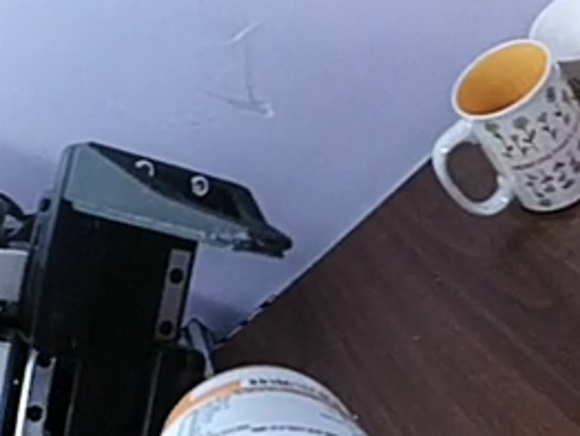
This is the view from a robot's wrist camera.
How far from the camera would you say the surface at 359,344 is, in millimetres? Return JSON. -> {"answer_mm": 646}
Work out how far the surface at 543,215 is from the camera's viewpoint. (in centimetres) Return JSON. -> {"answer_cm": 60}
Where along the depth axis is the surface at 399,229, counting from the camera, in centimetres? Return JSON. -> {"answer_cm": 71}
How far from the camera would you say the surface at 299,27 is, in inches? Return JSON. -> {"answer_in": 29}
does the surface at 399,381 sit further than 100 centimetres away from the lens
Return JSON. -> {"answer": false}
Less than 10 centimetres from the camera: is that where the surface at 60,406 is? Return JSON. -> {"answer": false}
